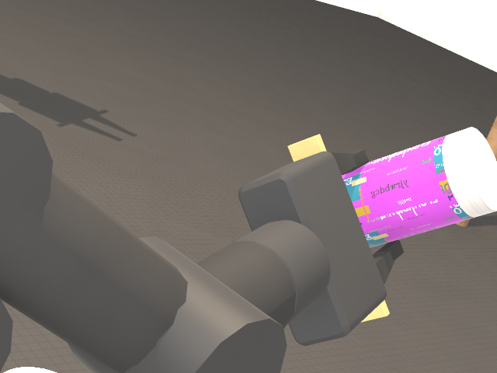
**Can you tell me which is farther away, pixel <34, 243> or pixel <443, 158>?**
pixel <443, 158>

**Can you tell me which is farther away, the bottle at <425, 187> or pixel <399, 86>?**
pixel <399, 86>

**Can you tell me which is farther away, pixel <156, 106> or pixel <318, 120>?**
pixel <318, 120>

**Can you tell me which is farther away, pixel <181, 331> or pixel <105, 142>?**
pixel <105, 142>

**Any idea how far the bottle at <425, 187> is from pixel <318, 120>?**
about 1.262 m

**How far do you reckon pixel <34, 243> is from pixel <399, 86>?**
about 2.361 m

